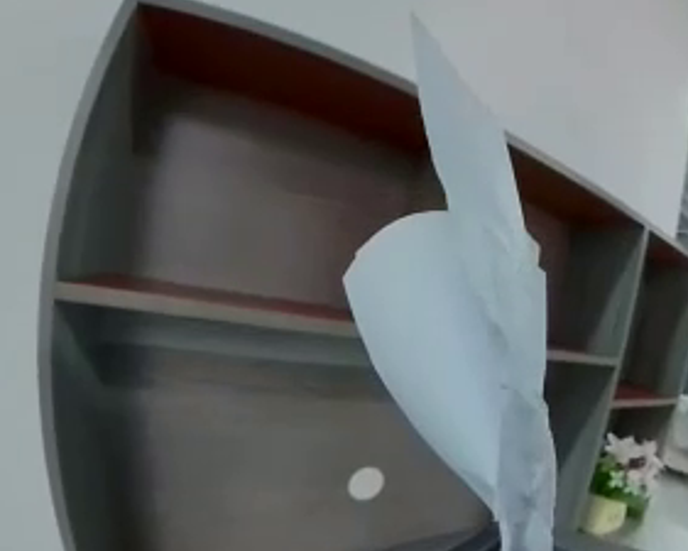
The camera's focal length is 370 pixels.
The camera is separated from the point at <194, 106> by 39.9 centimeters.
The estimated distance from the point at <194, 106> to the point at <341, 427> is 39.0 centimeters.
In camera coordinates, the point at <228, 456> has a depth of 41.2 centimeters.
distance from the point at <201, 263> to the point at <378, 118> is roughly 23.0 centimeters
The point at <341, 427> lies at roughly 44.5 centimeters from the camera.
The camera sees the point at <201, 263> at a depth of 40.7 centimeters.
